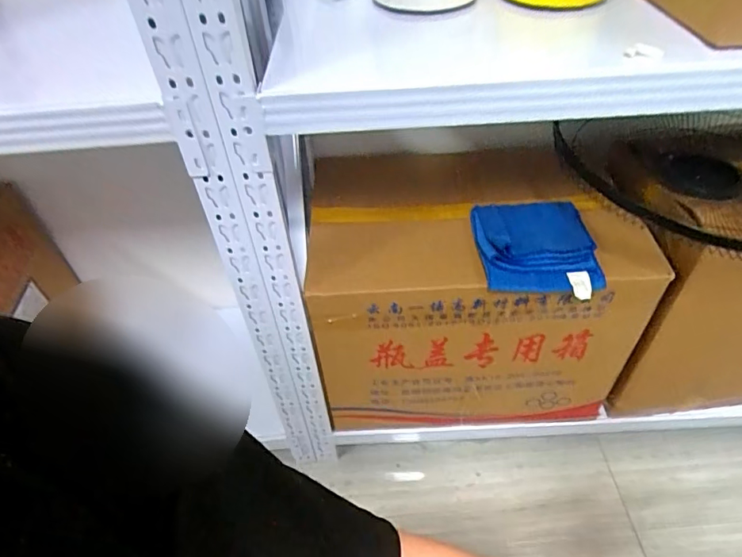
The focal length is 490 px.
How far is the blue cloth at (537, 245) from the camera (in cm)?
80.1
